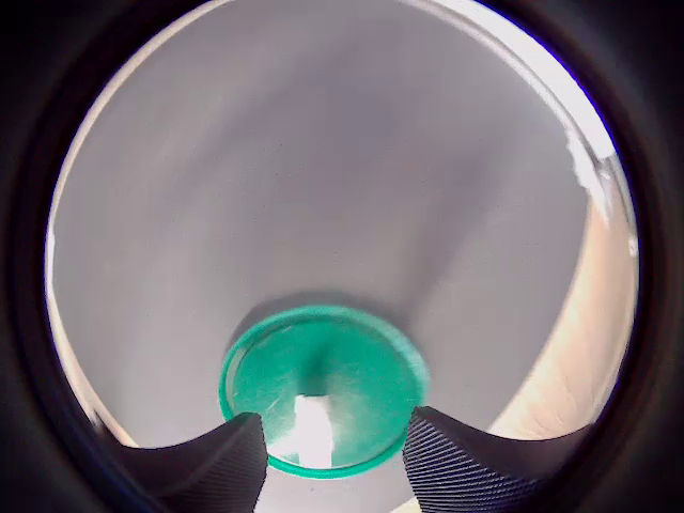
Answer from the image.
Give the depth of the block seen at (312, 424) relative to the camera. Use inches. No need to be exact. The depth is 4 inches.
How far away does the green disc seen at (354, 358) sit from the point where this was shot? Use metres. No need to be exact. The camera is 0.11 metres from the green disc seen at (354, 358).
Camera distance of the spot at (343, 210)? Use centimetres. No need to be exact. That's 11 centimetres.
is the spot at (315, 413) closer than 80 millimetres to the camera No.
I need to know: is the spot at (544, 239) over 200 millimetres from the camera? No.
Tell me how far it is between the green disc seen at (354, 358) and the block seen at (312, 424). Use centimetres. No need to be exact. I get 4 centimetres.
